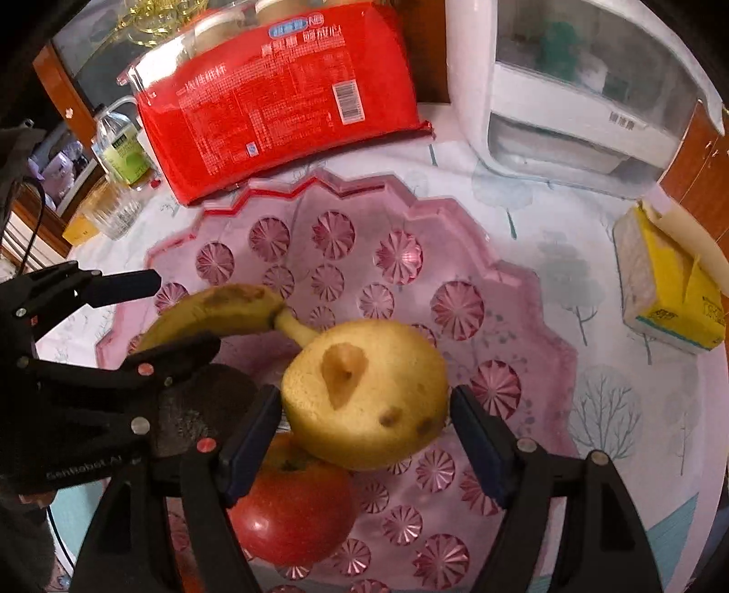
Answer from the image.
For the red cup pack at [283, 96] versus the pink fruit tray at [497, 292], closer to the camera is the pink fruit tray.
The apple at [292, 511] appears at a camera distance of 8.8 centimetres.
Taking the spot at [197, 380] as the reference, the spot at [604, 340] is farther away by 2.5 centimetres.
Measured from the camera, the pear at [365, 392] is 9.9 centimetres away.
Between the spot at [278, 108] and the spot at [582, 351], the lens is nearest to the spot at [582, 351].
